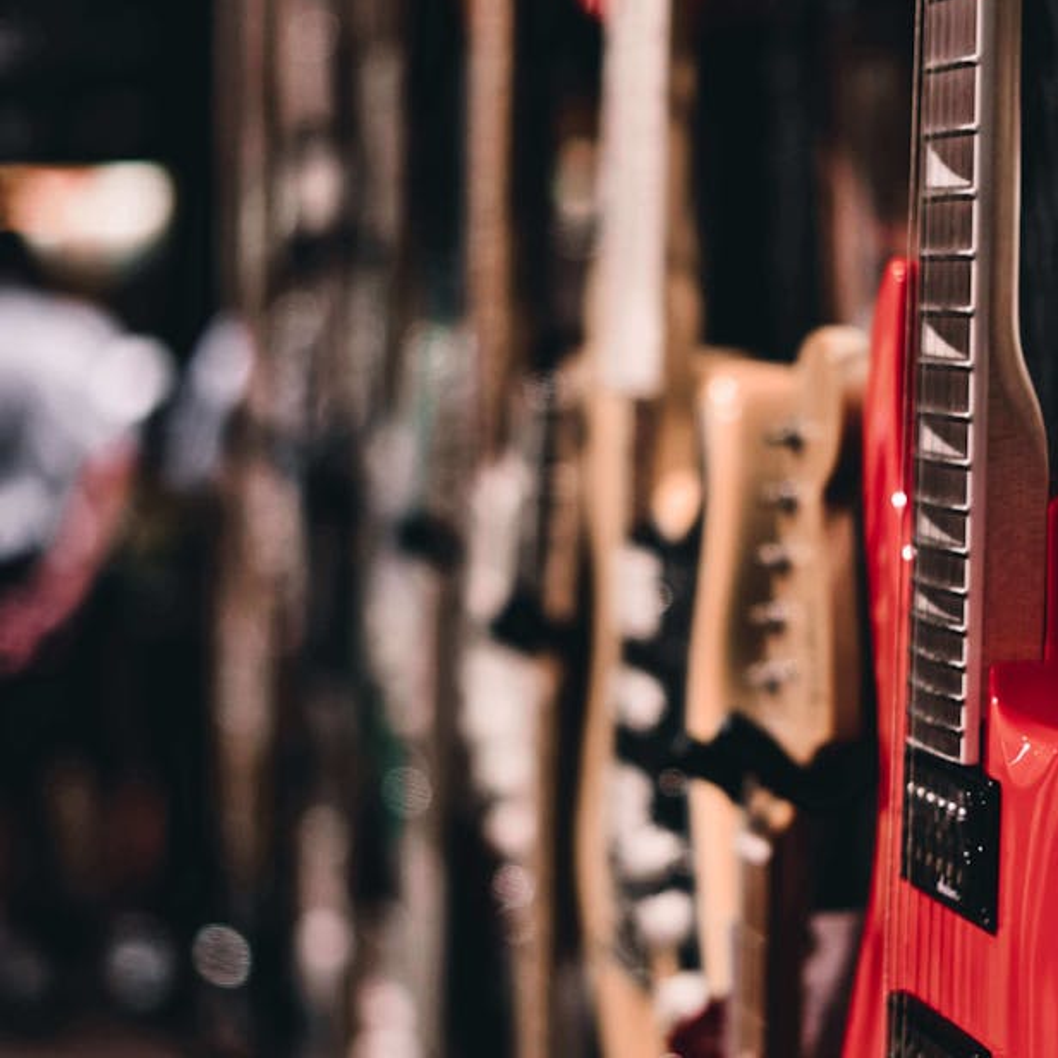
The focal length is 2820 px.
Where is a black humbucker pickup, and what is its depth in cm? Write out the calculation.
Position in the image: (952, 835)
Edge pixels: (931, 754), (972, 923)
Size in the image = sqrt((972 - 931)**2 + (923 - 754)**2) = 174 px
Real size ~ 4.8 cm
Depth = focal length * real size / size in the image = 2820 * 4.8 / 174 = 77.8 cm
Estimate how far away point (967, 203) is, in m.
0.782
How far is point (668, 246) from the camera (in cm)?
113.8
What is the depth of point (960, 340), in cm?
78.3
